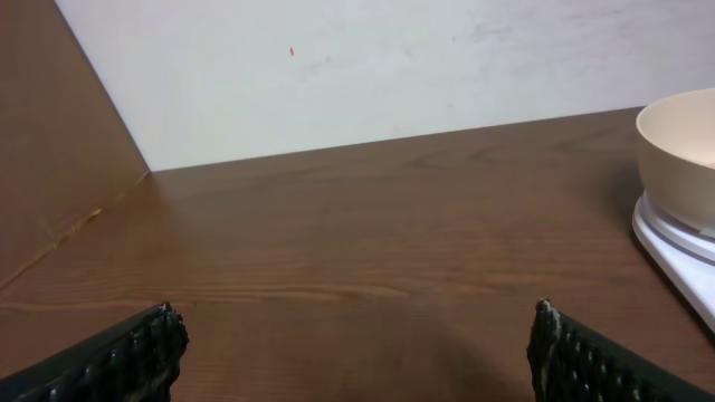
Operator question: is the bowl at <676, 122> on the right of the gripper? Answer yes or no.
Yes.
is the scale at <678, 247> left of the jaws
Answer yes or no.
No.
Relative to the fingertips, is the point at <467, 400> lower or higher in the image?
Lower.
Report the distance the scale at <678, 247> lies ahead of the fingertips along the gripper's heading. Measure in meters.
0.148 m.
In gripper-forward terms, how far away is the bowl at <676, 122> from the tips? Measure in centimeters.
24.6 cm.
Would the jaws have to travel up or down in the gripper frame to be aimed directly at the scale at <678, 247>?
Down.
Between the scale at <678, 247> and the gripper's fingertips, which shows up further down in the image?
The gripper's fingertips.
